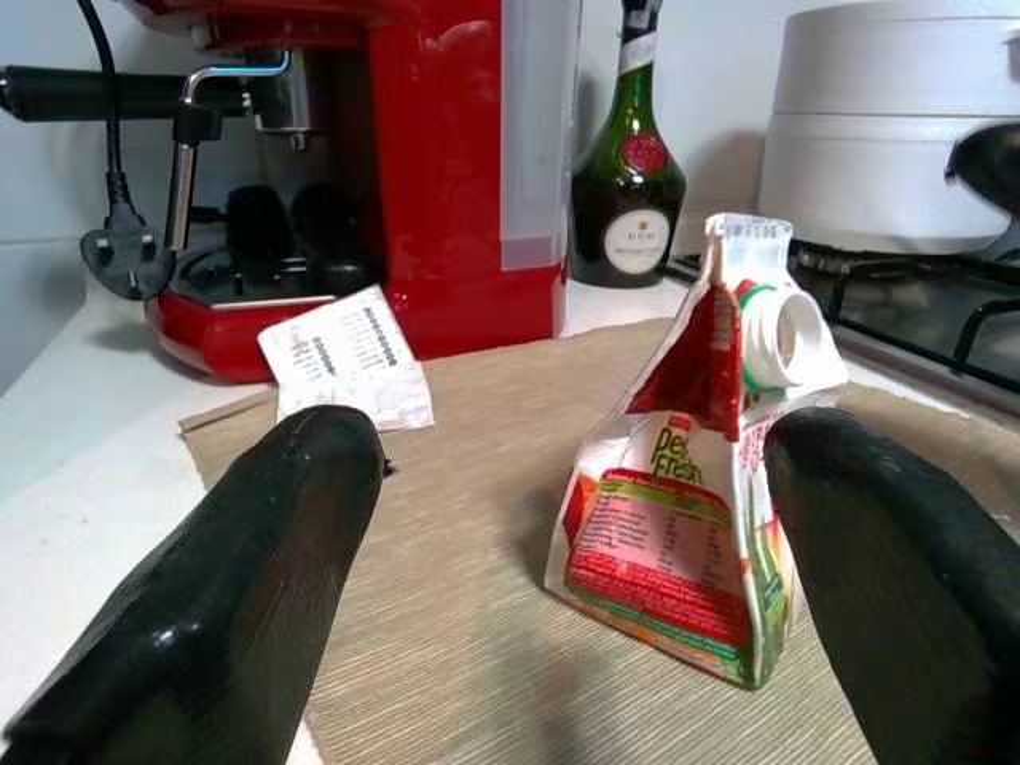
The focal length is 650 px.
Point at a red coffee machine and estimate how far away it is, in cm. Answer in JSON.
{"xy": [437, 102], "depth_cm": 35.1}
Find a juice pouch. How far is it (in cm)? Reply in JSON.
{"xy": [671, 550], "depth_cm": 18.5}
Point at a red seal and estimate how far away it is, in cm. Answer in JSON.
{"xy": [643, 152], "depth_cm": 52.7}
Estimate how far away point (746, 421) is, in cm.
16.7
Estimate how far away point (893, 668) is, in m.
0.070
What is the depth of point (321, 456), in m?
0.082
